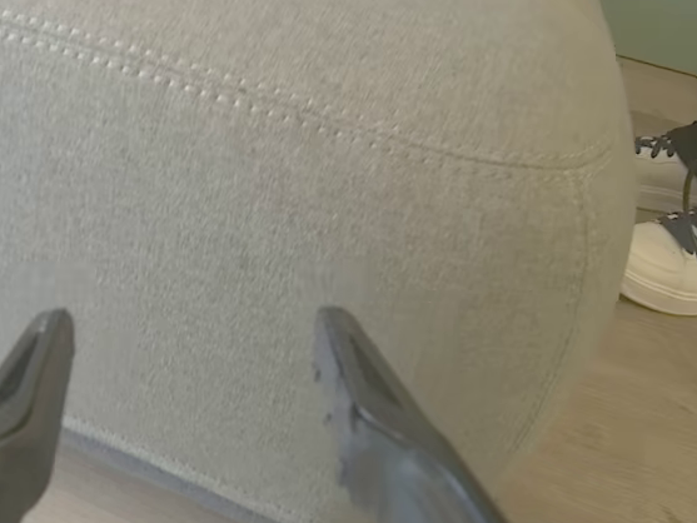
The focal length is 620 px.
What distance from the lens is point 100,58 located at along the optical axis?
22.4 centimetres

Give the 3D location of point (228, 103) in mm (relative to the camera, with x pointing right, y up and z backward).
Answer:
(-44, 59, -225)

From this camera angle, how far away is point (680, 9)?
1.423m

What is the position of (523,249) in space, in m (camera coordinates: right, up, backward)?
(0.062, 0.004, -0.243)

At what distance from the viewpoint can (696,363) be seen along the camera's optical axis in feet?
2.432

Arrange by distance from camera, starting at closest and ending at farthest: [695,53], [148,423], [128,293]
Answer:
1. [128,293]
2. [148,423]
3. [695,53]

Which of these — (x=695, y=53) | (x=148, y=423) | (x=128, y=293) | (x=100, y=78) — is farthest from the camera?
(x=695, y=53)

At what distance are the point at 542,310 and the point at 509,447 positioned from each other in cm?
7.9

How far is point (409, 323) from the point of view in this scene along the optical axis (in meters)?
0.246

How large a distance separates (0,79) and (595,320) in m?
0.265

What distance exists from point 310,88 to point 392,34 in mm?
44

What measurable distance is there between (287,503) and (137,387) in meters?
0.101

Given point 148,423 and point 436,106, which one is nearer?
point 436,106

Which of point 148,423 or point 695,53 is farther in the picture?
point 695,53

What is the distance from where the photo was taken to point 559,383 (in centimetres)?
28.8

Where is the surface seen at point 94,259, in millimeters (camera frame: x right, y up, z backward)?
(-110, 1, -252)

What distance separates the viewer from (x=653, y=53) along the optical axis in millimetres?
1482

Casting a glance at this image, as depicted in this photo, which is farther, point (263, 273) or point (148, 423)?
point (148, 423)

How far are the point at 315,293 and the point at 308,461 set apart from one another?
0.328 ft

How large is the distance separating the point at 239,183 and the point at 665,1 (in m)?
1.472

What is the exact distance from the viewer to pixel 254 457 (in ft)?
1.000

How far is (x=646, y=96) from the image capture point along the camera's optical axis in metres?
1.331

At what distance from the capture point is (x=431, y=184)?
23.1 centimetres
